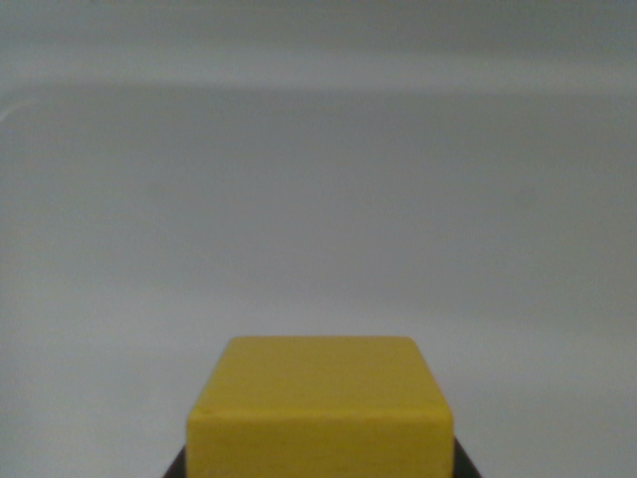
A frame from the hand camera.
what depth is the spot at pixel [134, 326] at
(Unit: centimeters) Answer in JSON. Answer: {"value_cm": 42.1}
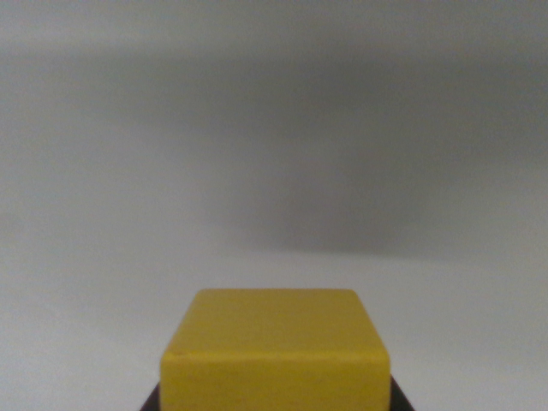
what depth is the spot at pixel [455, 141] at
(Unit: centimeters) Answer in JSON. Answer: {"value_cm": 20.1}
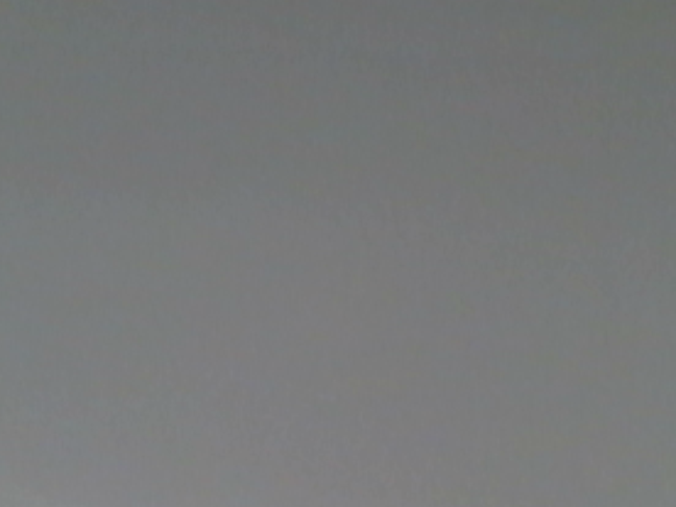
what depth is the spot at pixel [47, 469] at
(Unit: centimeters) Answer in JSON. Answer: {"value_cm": 34.5}
